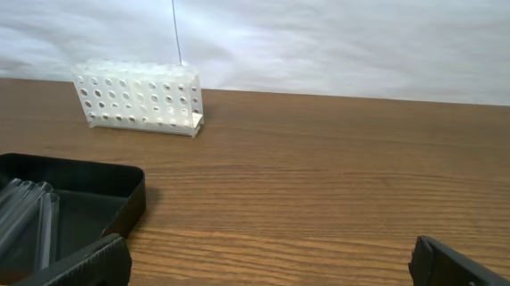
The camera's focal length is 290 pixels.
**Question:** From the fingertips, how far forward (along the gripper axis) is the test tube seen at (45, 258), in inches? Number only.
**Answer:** 3.6

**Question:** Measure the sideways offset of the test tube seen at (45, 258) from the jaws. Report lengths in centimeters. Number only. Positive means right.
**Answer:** -21.6

